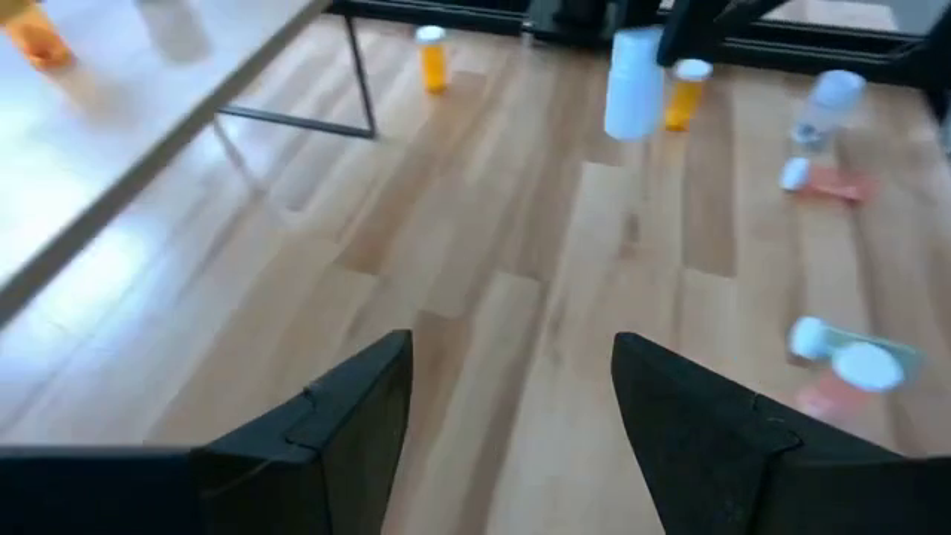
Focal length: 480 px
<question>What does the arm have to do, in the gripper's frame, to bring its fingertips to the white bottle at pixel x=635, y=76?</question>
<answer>8.7 cm to the right, 6.8 cm up and 22.9 cm forward.</answer>
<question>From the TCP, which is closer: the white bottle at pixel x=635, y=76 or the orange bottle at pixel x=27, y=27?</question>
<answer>The white bottle.</answer>
